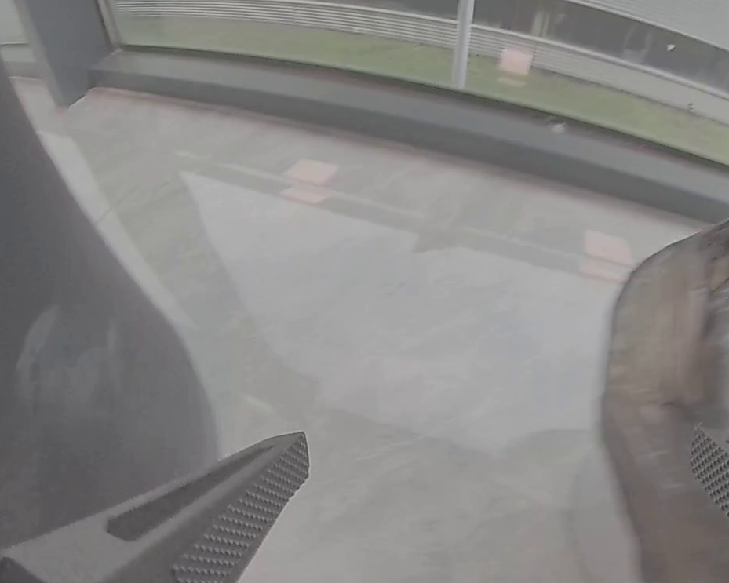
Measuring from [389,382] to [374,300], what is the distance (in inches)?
3.39

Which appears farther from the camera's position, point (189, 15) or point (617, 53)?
point (189, 15)

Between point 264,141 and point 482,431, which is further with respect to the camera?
point 264,141

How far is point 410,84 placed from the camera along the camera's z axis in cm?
53.7

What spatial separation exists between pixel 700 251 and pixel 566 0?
40.6cm

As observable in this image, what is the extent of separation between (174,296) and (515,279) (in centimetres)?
35.9

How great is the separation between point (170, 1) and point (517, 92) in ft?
2.04

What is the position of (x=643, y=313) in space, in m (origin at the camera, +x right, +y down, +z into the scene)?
(0.117, 0.013, 0.146)

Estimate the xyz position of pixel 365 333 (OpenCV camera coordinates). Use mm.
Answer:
(0, 39, 391)

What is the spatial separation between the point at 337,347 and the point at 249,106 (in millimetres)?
421

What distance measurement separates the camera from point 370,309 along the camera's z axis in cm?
40.3

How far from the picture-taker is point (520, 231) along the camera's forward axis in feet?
1.43

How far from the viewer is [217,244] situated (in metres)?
0.47

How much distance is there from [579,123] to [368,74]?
316mm

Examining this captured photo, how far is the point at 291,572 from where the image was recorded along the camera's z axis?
289 millimetres

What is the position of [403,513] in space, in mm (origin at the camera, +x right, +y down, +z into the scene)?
(22, 172, 303)

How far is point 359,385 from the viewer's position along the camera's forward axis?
0.36 metres

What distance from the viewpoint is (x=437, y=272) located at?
1.375ft

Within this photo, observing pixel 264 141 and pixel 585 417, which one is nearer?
pixel 585 417

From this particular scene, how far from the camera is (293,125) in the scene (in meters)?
0.58

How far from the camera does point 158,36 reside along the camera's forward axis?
0.68 m

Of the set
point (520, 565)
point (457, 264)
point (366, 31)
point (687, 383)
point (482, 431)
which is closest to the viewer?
point (687, 383)

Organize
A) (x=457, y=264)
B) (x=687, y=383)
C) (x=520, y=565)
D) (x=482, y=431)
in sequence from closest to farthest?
(x=687, y=383) → (x=520, y=565) → (x=482, y=431) → (x=457, y=264)
